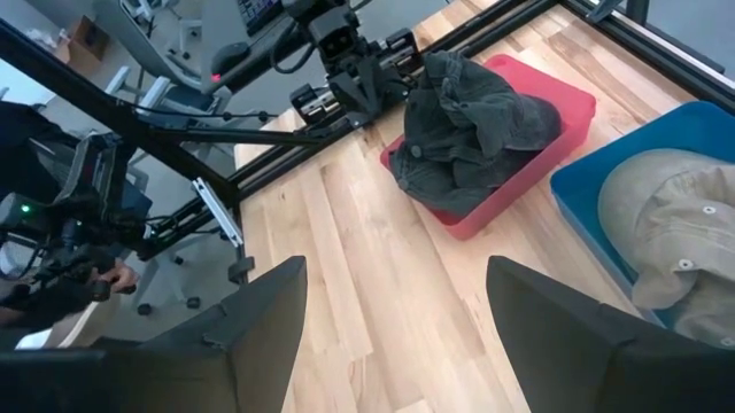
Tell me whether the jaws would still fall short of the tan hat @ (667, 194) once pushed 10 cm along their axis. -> Yes
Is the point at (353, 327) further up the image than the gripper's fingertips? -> No
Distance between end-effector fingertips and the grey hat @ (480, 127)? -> About 37.2 cm
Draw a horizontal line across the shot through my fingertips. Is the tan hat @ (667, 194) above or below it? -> Above
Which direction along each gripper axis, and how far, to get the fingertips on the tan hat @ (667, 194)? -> Right by 27.7 cm, down by 5.4 cm, forward by 23.7 cm
